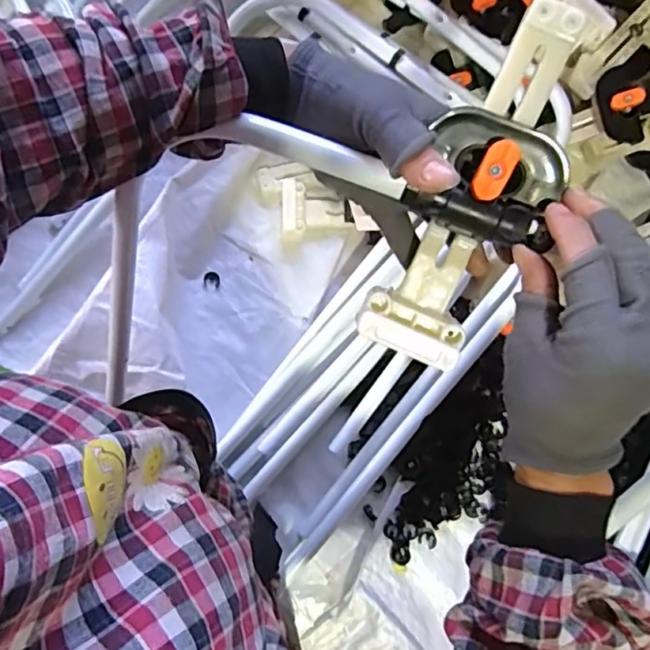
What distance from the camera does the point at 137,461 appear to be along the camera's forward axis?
24.4cm

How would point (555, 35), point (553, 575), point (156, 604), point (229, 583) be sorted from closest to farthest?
point (156, 604)
point (229, 583)
point (553, 575)
point (555, 35)

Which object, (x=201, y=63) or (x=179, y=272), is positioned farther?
(x=179, y=272)

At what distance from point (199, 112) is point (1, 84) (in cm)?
9.1

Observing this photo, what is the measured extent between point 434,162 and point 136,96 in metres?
0.155

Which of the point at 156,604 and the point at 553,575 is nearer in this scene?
the point at 156,604

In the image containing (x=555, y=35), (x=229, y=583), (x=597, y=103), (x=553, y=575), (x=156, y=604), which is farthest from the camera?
(x=597, y=103)

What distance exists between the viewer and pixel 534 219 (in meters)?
0.318

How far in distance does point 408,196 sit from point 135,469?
7.87 inches

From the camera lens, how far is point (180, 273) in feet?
2.207

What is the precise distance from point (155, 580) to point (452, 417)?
480mm

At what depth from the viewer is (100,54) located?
291 mm

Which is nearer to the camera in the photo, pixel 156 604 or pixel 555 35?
pixel 156 604

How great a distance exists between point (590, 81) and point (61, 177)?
23.72 inches

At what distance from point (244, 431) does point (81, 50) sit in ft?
1.338

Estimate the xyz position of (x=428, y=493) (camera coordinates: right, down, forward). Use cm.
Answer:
(11.3, 18.5, 63.3)

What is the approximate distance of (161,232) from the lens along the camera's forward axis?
2.098 ft

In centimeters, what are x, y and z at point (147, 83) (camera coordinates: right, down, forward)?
(-9.0, -12.2, 30.0)

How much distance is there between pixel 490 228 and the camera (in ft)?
1.052

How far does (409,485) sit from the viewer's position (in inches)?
24.77

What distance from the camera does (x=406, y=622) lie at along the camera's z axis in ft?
1.956

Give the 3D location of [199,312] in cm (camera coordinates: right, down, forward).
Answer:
(-14.6, -1.4, 67.5)

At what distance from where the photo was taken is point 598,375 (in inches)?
10.66
